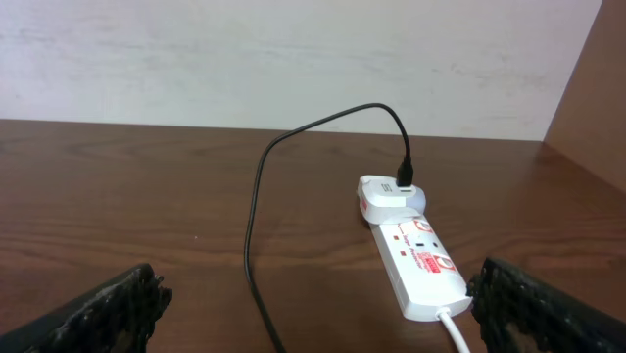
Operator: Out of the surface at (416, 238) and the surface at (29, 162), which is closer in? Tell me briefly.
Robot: The surface at (416, 238), it seems.
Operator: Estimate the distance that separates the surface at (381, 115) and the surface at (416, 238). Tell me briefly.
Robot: Close to 34.5 centimetres.
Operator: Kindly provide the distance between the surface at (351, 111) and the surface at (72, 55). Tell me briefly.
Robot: ~48.0 centimetres
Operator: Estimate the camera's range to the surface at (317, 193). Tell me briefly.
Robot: About 43.3 centimetres.
